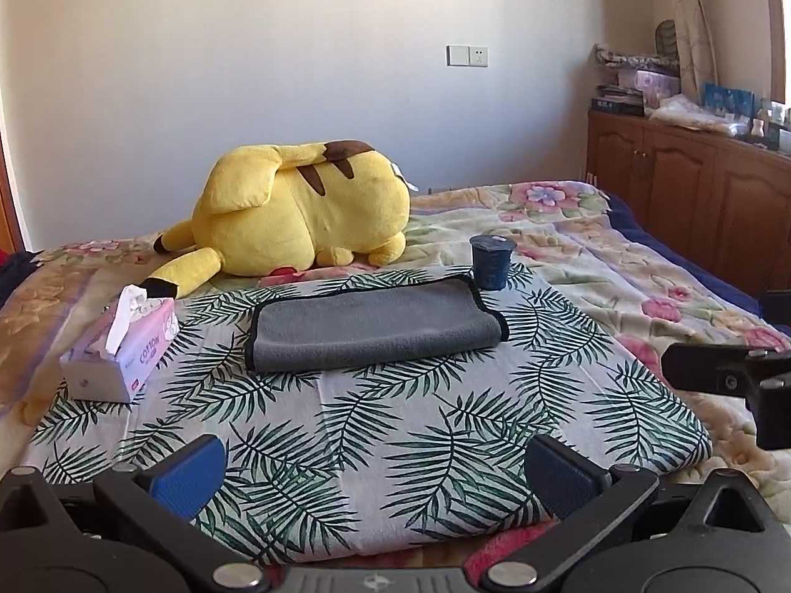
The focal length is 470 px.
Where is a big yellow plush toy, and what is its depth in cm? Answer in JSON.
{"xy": [271, 207], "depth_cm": 72.7}
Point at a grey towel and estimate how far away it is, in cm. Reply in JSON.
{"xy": [382, 325], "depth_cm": 54.9}
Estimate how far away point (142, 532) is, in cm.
6.9
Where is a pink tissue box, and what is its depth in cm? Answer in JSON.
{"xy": [115, 378], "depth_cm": 42.8}
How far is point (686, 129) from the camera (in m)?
1.222
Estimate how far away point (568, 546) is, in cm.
6.6
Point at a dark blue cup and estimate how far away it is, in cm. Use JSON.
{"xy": [490, 249], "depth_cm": 62.8}
